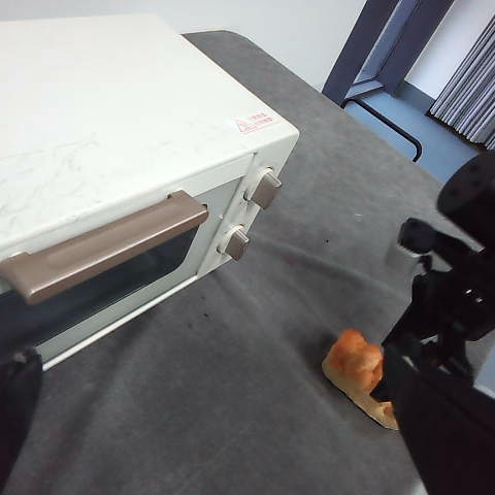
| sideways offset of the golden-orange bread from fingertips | 0.139 metres to the right. |
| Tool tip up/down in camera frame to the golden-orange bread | Down. |
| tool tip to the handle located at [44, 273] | 0.150 metres. |
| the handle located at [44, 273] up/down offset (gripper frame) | 0.027 metres down. |
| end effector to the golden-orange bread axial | 0.300 metres. |
